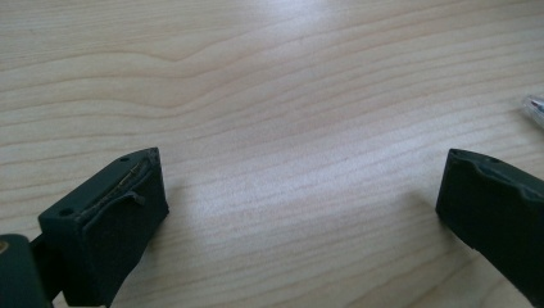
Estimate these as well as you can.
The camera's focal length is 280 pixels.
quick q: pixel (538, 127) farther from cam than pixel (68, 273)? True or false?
True.
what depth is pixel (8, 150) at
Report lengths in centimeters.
10.4 cm.
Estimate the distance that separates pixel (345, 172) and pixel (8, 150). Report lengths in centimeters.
12.6 cm.
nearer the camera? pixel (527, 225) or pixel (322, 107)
Pixel (527, 225).
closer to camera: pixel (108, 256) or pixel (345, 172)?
Pixel (108, 256).
